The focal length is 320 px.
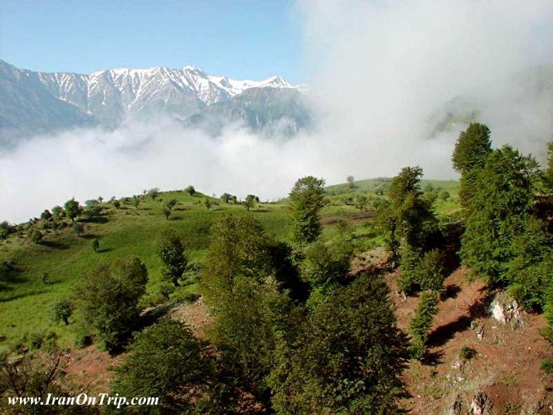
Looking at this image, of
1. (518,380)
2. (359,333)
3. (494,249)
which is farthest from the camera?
(494,249)

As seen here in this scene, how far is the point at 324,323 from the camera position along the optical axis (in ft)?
70.8

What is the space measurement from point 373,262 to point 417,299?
32.1 ft

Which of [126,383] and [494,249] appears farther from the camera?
[494,249]

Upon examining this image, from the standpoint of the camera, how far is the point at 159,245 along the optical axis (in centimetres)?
6153

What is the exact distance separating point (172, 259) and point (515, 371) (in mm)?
52695

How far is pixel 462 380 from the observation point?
2716 cm

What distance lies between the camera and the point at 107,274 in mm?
47469

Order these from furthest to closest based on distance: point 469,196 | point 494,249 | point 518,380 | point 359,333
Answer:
point 469,196 → point 494,249 → point 518,380 → point 359,333

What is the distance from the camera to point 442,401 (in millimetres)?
26391

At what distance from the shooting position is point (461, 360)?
28.7 metres

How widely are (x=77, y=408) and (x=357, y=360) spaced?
18.1 m

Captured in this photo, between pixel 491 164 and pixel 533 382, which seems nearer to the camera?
pixel 533 382

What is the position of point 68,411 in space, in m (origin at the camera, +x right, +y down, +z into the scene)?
(-12.60, 12.31, 19.50)

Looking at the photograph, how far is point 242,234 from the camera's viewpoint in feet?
136

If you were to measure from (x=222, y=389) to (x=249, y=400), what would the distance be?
261 inches

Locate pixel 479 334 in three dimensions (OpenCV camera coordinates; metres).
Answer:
(19.45, 12.16, 30.92)

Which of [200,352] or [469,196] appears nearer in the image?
[200,352]

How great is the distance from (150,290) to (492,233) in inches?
2288

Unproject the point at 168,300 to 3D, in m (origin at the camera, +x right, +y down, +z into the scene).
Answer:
(-18.35, 15.77, 54.69)

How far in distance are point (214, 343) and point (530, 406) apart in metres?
24.7

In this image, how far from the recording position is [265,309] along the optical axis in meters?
28.7

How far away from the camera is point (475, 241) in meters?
32.4
